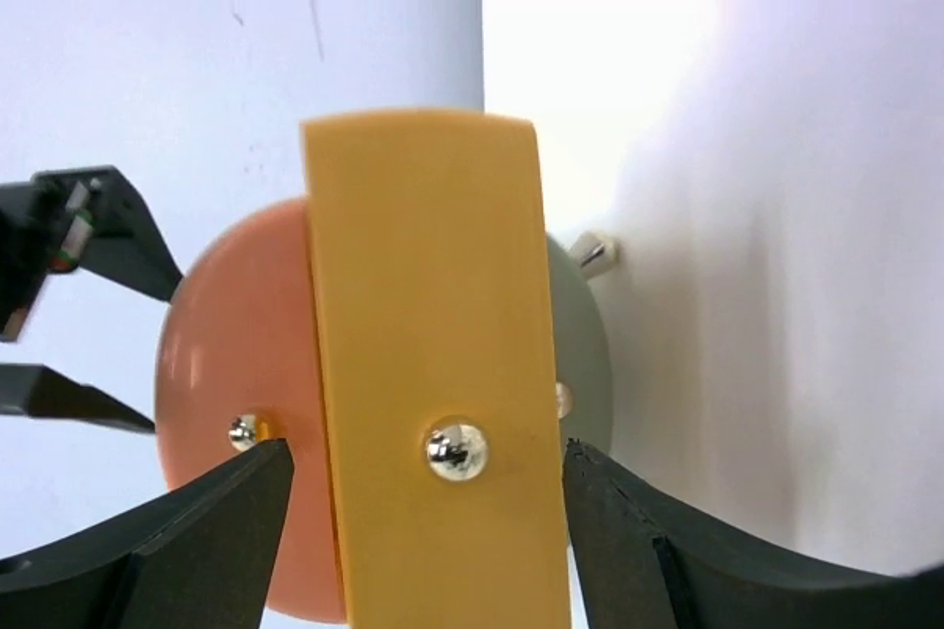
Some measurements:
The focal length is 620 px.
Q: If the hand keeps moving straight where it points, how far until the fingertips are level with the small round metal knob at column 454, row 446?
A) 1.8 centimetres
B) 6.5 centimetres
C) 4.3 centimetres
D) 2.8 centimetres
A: D) 2.8 centimetres
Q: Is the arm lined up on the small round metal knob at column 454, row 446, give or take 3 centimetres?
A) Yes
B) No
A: B) No
